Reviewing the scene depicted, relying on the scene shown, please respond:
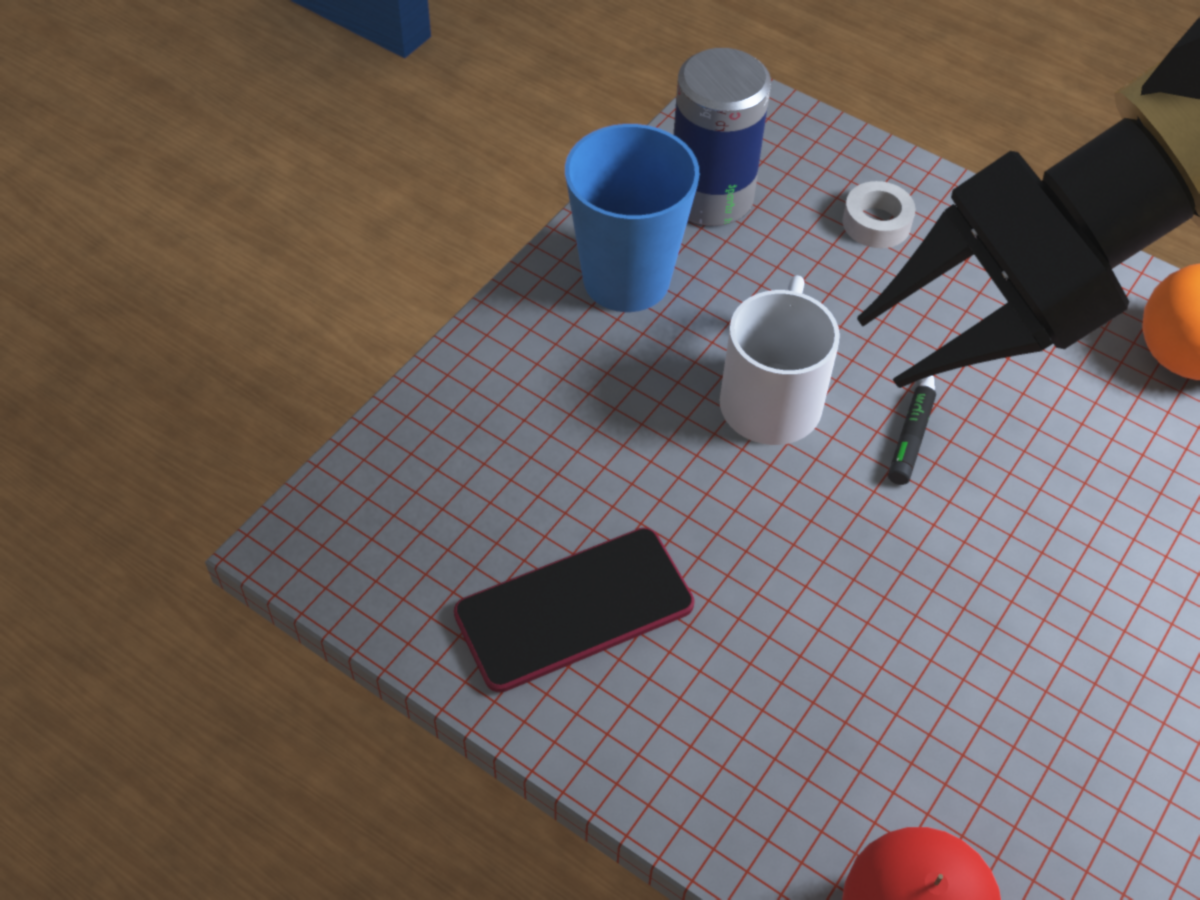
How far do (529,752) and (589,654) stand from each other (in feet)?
0.24

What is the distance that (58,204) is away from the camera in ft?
7.04

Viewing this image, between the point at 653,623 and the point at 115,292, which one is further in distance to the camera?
the point at 115,292

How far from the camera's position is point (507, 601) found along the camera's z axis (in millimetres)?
915

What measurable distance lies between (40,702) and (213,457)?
1.235 ft

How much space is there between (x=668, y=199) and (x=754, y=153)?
0.08m

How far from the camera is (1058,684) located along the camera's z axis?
899 millimetres

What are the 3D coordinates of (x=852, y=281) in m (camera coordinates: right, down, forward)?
(0.188, -0.125, 1.087)

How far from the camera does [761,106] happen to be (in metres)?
1.03

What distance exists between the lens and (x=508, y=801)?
1.63 m

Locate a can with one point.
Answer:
(722, 129)

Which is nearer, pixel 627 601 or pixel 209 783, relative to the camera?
pixel 627 601

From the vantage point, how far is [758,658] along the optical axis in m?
0.91

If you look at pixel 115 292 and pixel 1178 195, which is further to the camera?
pixel 115 292

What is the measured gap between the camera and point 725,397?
1.00m

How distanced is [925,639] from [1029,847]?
0.14 metres

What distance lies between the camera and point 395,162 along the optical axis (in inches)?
86.95

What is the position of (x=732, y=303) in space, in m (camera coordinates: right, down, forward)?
(0.097, -0.107, 1.072)
